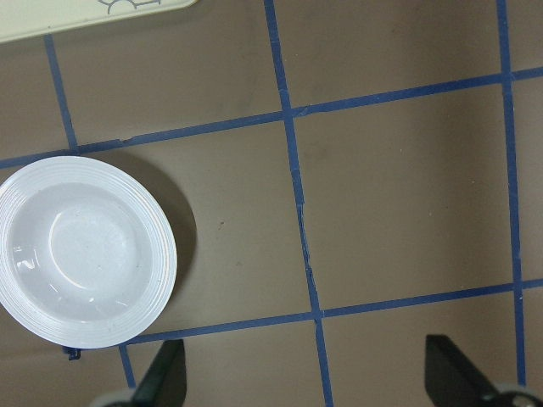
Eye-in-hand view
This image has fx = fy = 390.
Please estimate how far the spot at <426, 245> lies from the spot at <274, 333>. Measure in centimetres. About 21.0 centimetres.
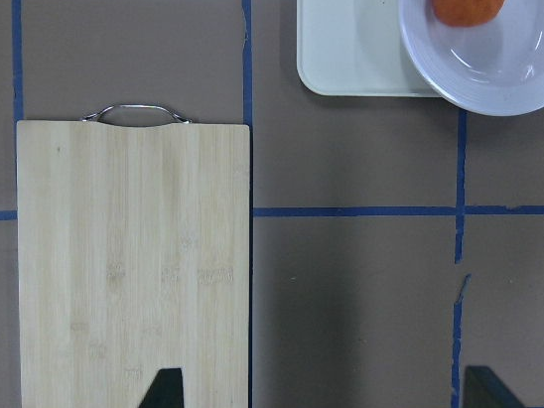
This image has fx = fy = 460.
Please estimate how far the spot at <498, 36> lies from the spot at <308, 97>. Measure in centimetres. About 22.6 centimetres.
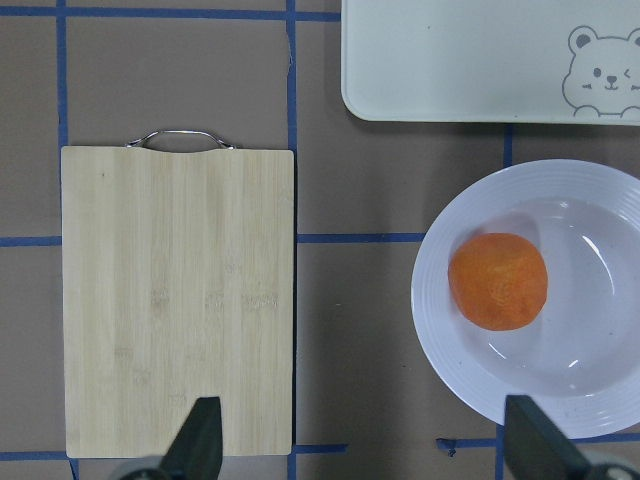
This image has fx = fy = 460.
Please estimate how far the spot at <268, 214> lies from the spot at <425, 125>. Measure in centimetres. About 19.9 centimetres.
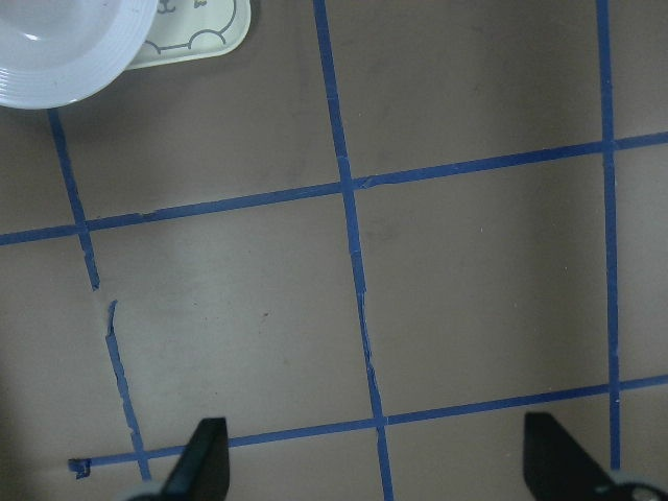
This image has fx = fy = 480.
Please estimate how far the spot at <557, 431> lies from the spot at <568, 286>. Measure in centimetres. About 36.9 centimetres.
